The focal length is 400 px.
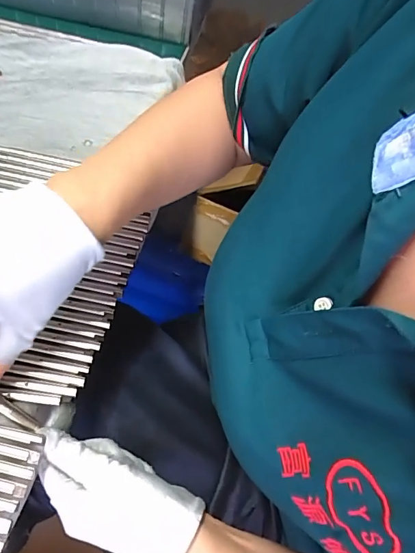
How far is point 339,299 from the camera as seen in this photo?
208 millimetres

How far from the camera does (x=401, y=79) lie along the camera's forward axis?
21.6 centimetres

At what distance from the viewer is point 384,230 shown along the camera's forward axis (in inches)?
7.22

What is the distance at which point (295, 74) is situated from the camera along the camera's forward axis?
27.7 cm

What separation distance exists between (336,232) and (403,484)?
0.126 metres

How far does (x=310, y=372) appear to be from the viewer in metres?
0.221

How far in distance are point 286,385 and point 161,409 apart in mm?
149

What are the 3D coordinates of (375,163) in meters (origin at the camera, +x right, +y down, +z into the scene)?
(0.068, -0.044, 0.182)

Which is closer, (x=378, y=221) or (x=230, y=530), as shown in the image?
(x=378, y=221)

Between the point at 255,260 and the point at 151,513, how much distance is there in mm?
172

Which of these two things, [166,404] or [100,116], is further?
[100,116]

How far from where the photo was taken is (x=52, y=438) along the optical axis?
245 mm

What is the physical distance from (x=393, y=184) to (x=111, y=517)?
9.42 inches

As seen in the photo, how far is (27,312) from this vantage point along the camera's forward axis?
0.221 meters

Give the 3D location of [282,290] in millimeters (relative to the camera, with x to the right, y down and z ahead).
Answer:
(43, 11, 247)

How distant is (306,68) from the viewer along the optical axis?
0.891 ft

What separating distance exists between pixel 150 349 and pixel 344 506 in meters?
0.230

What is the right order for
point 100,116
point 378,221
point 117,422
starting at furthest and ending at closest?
point 100,116 > point 117,422 > point 378,221

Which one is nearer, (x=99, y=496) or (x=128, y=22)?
(x=99, y=496)

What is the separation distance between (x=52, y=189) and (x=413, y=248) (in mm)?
196

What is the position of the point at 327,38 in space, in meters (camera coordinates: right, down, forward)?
(0.067, -0.136, 0.262)

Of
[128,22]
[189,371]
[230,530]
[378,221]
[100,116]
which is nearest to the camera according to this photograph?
[378,221]

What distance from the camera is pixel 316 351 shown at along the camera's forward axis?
0.218 metres
